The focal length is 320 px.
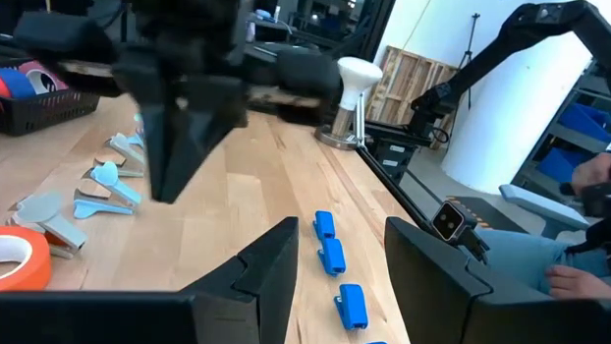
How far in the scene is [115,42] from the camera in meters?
0.199

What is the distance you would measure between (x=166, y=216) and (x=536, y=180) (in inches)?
139.17

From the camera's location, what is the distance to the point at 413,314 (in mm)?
82

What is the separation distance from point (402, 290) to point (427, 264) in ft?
0.065

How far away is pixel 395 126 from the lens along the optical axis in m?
0.898

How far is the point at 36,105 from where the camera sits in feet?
1.294

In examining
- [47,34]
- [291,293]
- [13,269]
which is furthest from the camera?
[13,269]

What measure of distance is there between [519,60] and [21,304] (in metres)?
3.188

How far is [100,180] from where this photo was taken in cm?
29.8

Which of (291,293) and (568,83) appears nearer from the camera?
(291,293)

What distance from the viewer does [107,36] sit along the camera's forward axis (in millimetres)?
197

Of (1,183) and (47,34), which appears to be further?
(1,183)

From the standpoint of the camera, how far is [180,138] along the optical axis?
0.196m

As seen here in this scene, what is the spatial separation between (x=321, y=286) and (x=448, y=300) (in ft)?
0.862

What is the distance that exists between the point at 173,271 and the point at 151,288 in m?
0.024

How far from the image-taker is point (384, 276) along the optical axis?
0.354 meters

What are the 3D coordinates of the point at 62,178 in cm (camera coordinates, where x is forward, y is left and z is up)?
(34.4, 26.2, -0.7)

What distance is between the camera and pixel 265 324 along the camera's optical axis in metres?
0.063

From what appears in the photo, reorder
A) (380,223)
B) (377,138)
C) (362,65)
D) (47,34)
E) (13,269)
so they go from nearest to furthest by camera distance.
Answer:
1. (47,34)
2. (13,269)
3. (380,223)
4. (362,65)
5. (377,138)

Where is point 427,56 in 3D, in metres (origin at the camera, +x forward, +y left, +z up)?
(3.471, -1.349, 1.271)

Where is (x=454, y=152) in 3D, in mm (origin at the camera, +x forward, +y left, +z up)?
(3072, -1457, 187)

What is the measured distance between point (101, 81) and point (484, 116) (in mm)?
3122

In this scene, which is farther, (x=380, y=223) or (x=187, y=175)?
(x=380, y=223)
